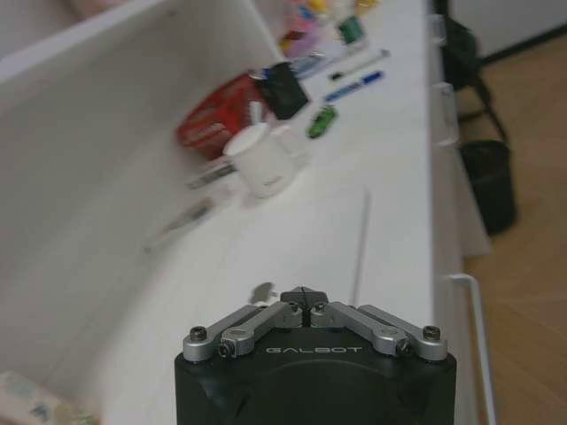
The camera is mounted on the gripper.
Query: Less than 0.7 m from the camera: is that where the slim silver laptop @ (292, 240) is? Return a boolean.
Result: True
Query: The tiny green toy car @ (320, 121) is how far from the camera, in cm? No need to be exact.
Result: 67 cm.
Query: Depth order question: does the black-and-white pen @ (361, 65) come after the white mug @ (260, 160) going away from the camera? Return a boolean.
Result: True
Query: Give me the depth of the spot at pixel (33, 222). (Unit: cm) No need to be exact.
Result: 57 cm.
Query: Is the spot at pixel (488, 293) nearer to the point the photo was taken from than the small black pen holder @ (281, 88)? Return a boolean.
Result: False
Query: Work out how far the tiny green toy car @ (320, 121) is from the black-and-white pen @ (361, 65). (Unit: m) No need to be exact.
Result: 0.25 m.
